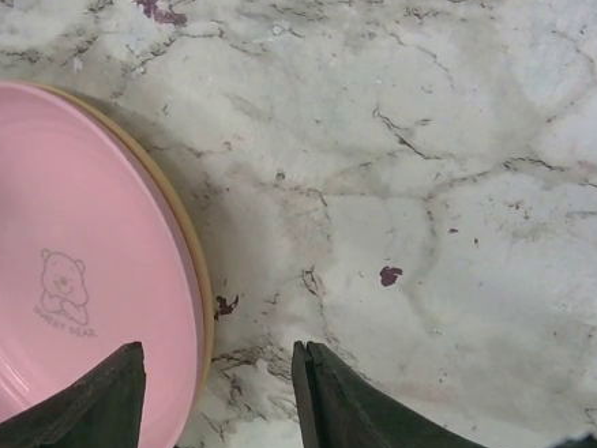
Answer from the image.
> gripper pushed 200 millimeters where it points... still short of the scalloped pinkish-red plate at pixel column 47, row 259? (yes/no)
No
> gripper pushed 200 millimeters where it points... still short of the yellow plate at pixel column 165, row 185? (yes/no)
No
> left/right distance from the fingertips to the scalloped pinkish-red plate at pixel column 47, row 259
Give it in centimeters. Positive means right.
-9.5
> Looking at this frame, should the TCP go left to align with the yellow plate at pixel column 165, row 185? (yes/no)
Yes
